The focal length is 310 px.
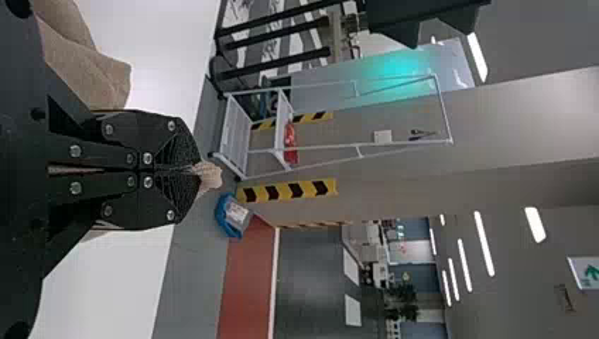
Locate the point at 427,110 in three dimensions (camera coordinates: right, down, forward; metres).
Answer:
(0.901, -0.420, 2.235)

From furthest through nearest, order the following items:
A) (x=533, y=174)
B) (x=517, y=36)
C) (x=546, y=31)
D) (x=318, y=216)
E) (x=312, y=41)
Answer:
(x=312, y=41), (x=517, y=36), (x=546, y=31), (x=318, y=216), (x=533, y=174)

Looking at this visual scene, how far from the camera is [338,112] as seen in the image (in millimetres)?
2490

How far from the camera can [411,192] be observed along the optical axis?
2233mm

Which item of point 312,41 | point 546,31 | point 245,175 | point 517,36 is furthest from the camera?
point 312,41

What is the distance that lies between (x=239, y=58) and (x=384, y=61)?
4.180 feet

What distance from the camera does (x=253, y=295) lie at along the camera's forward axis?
251.0 centimetres

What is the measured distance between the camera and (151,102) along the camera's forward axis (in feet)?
1.810

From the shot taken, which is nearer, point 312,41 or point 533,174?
point 533,174

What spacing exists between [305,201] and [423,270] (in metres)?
11.959

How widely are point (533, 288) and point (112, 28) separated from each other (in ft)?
15.919

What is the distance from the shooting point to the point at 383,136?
224.4 centimetres

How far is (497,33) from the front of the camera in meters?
4.340

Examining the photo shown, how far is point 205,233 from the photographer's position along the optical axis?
1.991 m

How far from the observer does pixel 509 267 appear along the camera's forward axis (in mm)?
4509

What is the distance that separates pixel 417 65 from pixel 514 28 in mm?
2512

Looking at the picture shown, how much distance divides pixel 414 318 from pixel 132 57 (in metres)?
13.865

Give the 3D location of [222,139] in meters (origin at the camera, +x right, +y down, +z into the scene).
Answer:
(-0.584, -0.208, 2.194)

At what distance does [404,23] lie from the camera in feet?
6.394

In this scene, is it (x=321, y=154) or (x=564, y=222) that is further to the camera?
(x=564, y=222)

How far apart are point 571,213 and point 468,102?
1636 mm

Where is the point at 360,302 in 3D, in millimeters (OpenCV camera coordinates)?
(1411, 3350, 7589)

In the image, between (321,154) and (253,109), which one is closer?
(321,154)
